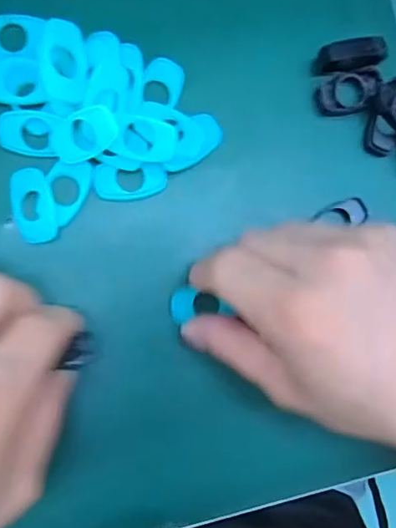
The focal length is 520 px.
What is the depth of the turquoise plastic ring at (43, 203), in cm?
23.2
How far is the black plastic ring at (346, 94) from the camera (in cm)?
25.1
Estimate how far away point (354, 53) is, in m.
0.240
